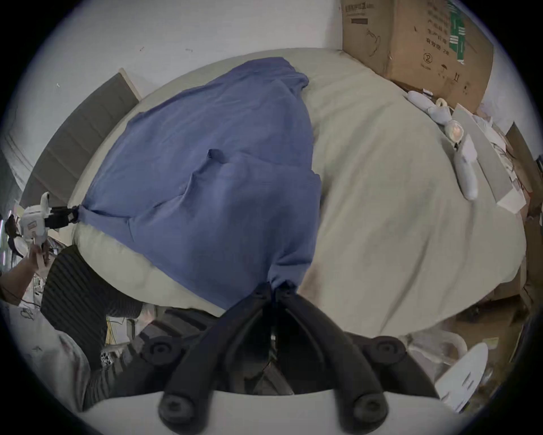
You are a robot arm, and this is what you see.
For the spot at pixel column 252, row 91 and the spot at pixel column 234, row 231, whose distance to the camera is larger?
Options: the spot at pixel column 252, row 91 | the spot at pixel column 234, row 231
the spot at pixel column 252, row 91
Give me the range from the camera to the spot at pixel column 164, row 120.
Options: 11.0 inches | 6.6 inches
11.0 inches
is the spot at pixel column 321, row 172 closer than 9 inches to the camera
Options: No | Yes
Yes
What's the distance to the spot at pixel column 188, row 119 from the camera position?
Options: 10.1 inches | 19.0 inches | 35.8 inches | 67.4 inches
10.1 inches
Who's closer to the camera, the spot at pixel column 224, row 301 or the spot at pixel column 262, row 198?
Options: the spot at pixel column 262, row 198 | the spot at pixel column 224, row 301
the spot at pixel column 224, row 301
